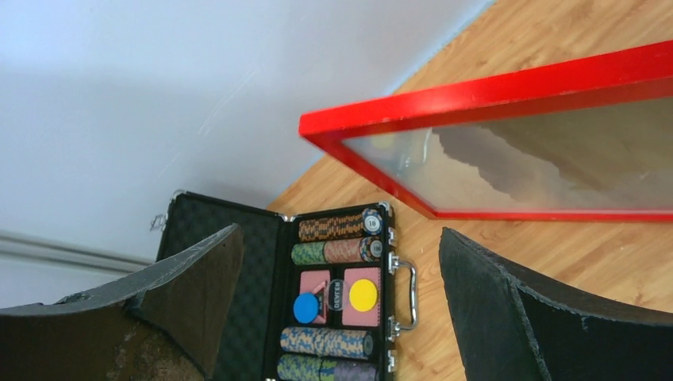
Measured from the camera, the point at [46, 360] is 2.1 inches away.
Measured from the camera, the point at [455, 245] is 5.0 inches away.
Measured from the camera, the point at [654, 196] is 13.2 inches away.
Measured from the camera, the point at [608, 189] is 13.1 inches away.
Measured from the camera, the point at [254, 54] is 20.6 inches away.
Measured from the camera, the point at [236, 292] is 23.0 inches away.
